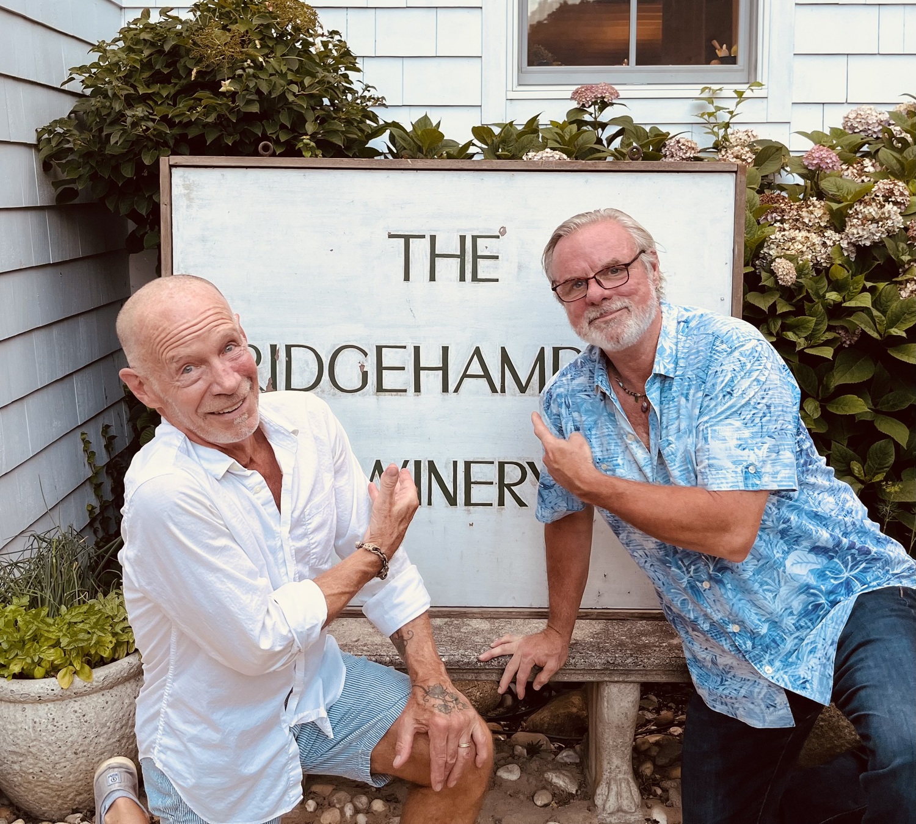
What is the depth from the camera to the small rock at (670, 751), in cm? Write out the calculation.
Opposite edges: (667, 735), (667, 766)
True span across the line of sight ~ 9.8 cm
Span in the image = 766 - 735 = 31 px
Focal length ~ 910 px
Distance from the camera = focal length * true span / span in the image = 910 * 9.8 / 31 = 287.7 cm
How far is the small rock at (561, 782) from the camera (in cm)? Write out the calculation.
Opposite edges: (544, 772), (578, 789)
True span across the line of sight ~ 11.2 cm
Span in the image = sqrt((578 - 544)**2 + (789 - 772)**2) = 38 px
Distance from the camera = focal length * true span / span in the image = 910 * 11.2 / 38 = 268.2 cm
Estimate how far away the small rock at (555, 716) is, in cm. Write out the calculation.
Opposite edges: (524, 722), (588, 722)
True span across the line of sight ~ 21.0 cm
Span in the image = 588 - 524 = 64 px
Distance from the camera = focal length * true span / span in the image = 910 * 21.0 / 64 = 298.6 cm
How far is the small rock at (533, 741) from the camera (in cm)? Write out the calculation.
Opposite edges: (510, 738), (550, 742)
True span across the line of sight ~ 13.1 cm
Span in the image = sqrt((550 - 510)**2 + (742 - 738)**2) = 40 px
Distance from the camera = focal length * true span / span in the image = 910 * 13.1 / 40 = 298.0 cm
